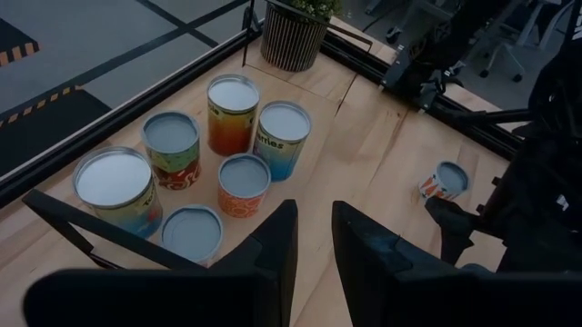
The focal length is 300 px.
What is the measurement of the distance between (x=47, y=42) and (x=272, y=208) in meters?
2.057

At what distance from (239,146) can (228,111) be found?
0.076 m

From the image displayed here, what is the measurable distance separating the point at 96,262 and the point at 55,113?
4.658 feet

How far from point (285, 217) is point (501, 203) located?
1.204 feet

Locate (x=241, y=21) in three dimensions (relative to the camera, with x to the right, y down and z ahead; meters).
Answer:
(-0.406, -1.142, 2.308)

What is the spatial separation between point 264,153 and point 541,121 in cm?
32.2

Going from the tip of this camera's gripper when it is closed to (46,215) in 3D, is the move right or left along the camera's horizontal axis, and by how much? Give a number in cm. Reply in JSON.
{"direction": "left", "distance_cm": 20.5}

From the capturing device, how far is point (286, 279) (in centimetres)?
6.9

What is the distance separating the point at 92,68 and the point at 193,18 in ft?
2.795

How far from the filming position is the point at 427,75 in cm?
64.5

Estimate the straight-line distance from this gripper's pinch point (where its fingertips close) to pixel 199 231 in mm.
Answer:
238

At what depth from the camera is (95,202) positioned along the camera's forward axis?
0.266m

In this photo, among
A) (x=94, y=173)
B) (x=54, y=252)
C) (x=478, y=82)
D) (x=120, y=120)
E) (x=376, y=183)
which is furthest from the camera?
(x=478, y=82)

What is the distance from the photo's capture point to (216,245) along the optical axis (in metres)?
0.308

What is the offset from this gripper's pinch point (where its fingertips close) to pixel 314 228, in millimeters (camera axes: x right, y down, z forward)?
(23, 77, 347)

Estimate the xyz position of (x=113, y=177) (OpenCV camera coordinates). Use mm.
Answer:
(-175, 11, 285)

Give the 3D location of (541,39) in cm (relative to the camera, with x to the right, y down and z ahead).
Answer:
(243.1, -124.0, 285.0)

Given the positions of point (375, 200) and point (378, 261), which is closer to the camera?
point (378, 261)

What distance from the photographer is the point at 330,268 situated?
42.7cm

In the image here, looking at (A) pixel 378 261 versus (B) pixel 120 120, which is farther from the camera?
(B) pixel 120 120

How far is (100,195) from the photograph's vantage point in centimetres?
27.1

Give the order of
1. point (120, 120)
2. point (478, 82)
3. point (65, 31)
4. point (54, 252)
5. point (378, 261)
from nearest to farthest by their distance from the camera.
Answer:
point (378, 261) < point (54, 252) < point (120, 120) < point (65, 31) < point (478, 82)

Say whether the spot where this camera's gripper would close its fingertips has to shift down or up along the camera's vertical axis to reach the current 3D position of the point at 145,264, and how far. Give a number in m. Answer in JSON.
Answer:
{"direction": "down", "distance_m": 0.093}

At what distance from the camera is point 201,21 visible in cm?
219.8

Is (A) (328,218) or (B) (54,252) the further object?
(A) (328,218)

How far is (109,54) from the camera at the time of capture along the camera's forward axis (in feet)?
5.814

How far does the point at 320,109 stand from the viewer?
23.90 inches
